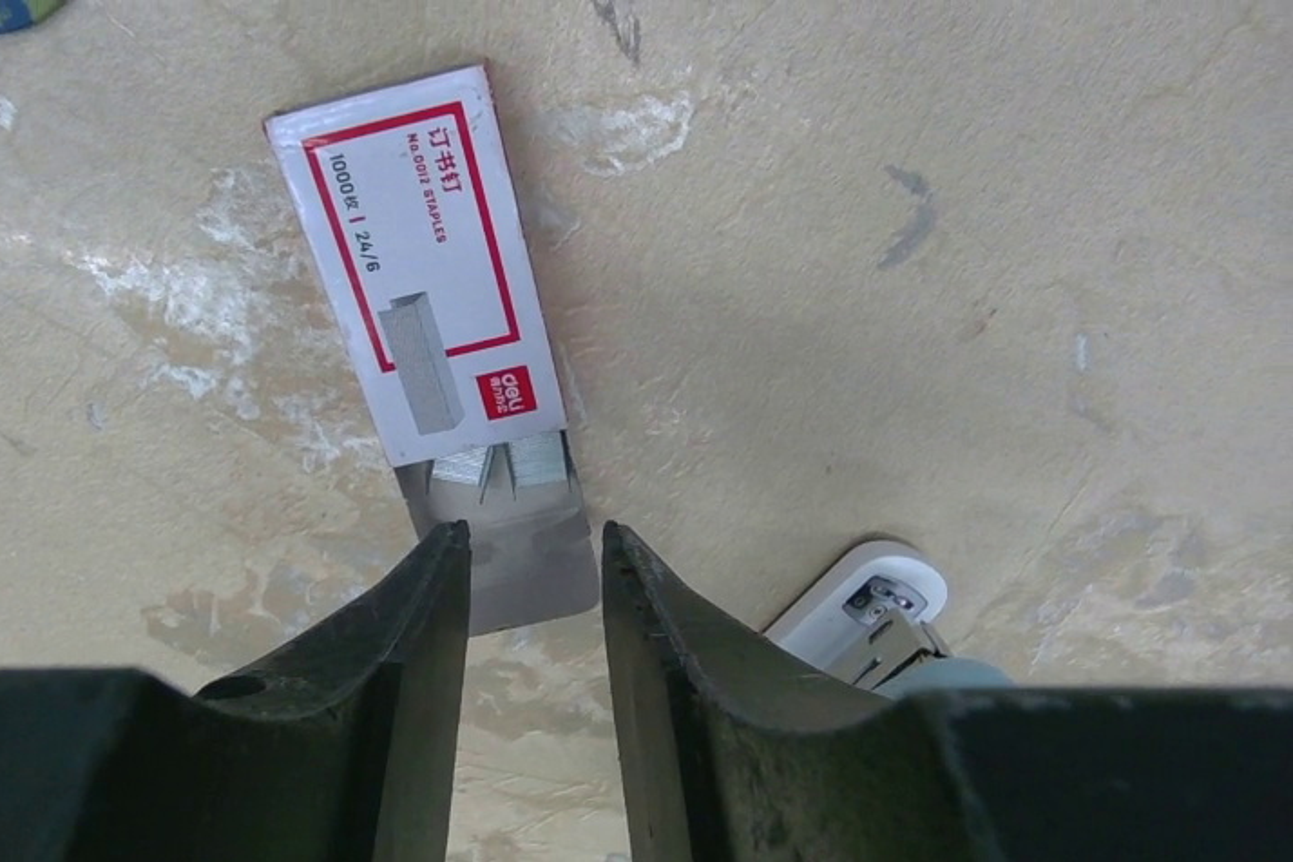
| the red-and-white box measured width | 36 millimetres |
| camera range to the red-and-white box | 129 millimetres |
| the red-and-white box length | 66 millimetres |
